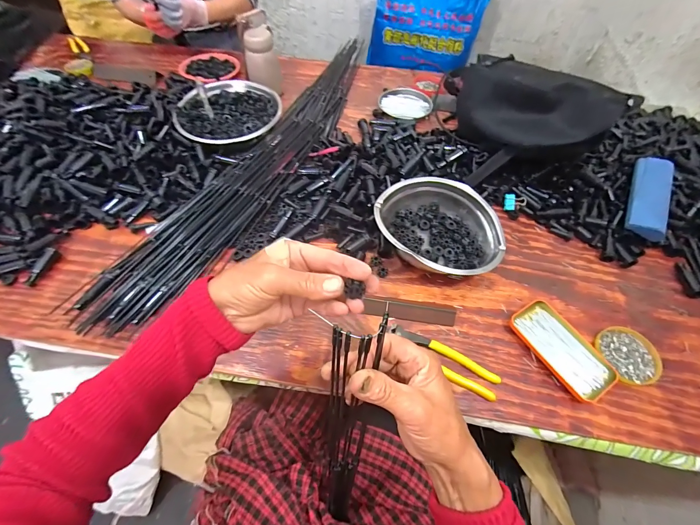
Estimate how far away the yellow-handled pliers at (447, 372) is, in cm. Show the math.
Edges: (391, 331), (494, 393)
Physical size parallel to the image plane: about 17.3 cm
Size in pixels = sqrt((494 - 391)^2 + (393 - 331)^2) = 120 px
Focal length: about 310 px
Distance = focal length * physical size / size in pixels = 310 * 17.3 / 120 = 44.7 cm
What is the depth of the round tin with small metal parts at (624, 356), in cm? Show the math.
Edges: (608, 327), (652, 384)
Physical size parallel to the image plane: about 10.6 cm
Size in pixels = sqrt((652 - 608)^2 + (384 - 327)^2) = 72 px
Distance = focal length * physical size / size in pixels = 310 * 10.6 / 72 = 45.6 cm
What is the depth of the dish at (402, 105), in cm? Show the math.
Edges: (378, 99), (432, 108)
Physical size parallel to the image plane: about 14.0 cm
Size in pixels = sqrt((432 - 378)^2 + (108 - 99)^2) = 55 px
Distance = focal length * physical size / size in pixels = 310 * 14.0 / 55 = 78.9 cm
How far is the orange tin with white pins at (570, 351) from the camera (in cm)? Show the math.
Edges: (521, 309), (605, 393)
Physical size parallel to the image plane: about 17.5 cm
Size in pixels = sqrt((605 - 521)^2 + (393 - 309)^2) = 119 px
Distance = focal length * physical size / size in pixels = 310 * 17.5 / 119 = 45.6 cm
